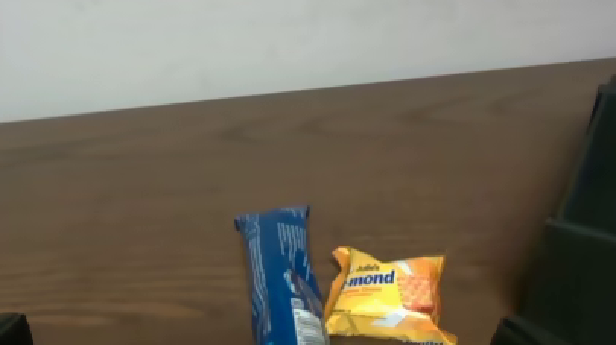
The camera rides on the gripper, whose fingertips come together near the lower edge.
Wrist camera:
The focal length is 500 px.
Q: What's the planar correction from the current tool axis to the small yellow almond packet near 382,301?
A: 7.1 centimetres right, 11.8 centimetres down.
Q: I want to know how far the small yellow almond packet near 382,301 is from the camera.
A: 27.7 centimetres.
